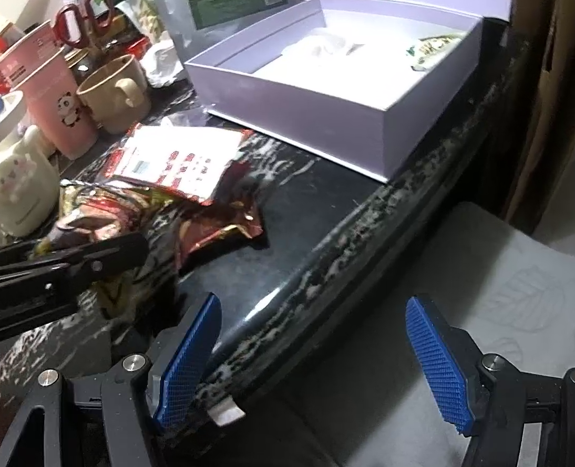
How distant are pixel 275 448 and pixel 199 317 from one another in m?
0.30

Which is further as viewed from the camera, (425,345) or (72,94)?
(72,94)

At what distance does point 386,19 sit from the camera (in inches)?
12.27

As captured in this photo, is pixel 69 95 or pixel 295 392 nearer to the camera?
pixel 69 95

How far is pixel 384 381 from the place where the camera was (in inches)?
14.49

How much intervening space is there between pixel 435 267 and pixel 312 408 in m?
0.26

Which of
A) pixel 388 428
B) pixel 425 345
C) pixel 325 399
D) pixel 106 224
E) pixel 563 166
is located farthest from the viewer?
pixel 563 166

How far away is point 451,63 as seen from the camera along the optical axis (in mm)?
207

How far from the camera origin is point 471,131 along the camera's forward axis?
0.24m

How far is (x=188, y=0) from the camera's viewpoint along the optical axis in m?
0.29

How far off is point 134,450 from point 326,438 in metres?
0.37

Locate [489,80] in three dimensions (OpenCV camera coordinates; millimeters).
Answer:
(209, -158, 263)

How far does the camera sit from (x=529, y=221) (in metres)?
0.74

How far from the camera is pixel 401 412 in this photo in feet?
1.11

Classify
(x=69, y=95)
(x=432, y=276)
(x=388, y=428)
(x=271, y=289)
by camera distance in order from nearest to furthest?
1. (x=271, y=289)
2. (x=69, y=95)
3. (x=388, y=428)
4. (x=432, y=276)

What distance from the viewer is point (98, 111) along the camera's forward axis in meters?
0.31

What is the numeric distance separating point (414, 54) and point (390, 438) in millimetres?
440

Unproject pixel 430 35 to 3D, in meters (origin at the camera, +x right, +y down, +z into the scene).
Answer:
(0.158, -0.221, 0.289)

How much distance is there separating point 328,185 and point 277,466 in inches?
12.03

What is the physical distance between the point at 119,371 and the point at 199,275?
129 millimetres

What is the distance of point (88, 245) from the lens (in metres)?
0.14

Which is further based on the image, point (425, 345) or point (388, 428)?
point (388, 428)

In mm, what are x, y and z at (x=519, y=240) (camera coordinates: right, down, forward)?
(369, 18, 422)
